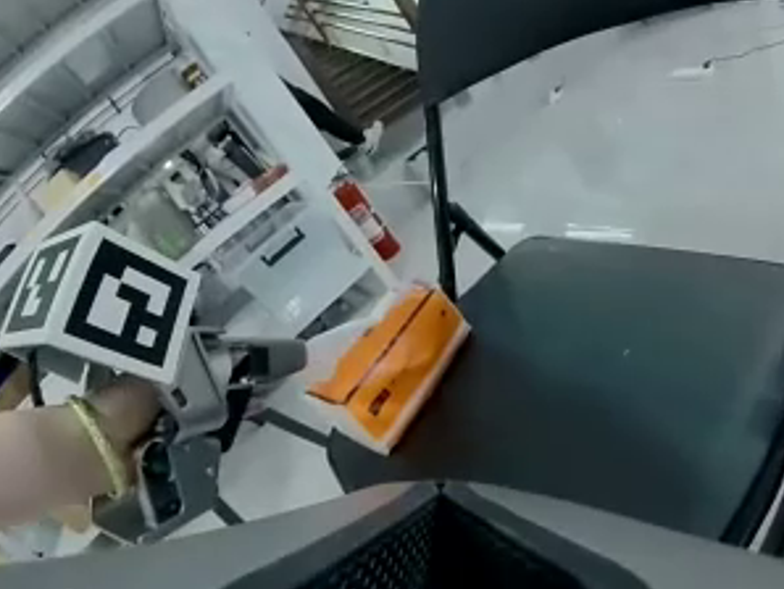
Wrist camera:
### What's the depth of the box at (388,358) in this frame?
36 centimeters.

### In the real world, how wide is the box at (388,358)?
9 centimeters.

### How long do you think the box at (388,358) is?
15 centimeters.

